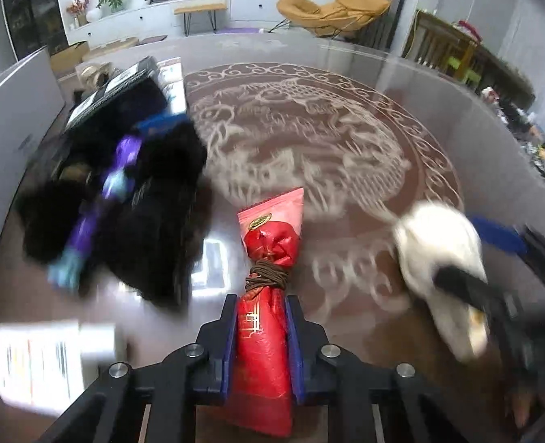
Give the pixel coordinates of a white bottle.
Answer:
[50,360]

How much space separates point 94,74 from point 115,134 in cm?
11.5

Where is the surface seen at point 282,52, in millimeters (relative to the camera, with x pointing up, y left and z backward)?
(262, -19, -323)

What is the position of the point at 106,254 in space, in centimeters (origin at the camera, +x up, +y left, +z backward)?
(-1.3, 7.2, -9.1)

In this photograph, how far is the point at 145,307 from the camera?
11.3cm

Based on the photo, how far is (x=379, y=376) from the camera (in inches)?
2.52

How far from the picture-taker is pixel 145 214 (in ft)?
0.33

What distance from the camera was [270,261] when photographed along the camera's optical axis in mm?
112

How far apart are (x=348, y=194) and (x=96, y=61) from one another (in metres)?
0.51

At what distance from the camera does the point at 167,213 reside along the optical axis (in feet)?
0.35

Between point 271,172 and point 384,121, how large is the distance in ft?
0.51

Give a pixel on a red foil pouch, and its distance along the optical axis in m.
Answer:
[265,348], 0.086 m

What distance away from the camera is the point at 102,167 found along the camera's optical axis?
5.26 inches

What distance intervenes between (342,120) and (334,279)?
160 mm

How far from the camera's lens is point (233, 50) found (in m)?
0.31

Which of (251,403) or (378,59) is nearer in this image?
(251,403)

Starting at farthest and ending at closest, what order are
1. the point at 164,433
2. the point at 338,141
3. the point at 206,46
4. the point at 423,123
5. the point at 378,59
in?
1. the point at 378,59
2. the point at 206,46
3. the point at 423,123
4. the point at 338,141
5. the point at 164,433

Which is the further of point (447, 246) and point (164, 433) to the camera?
point (447, 246)

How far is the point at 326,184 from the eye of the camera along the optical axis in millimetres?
170
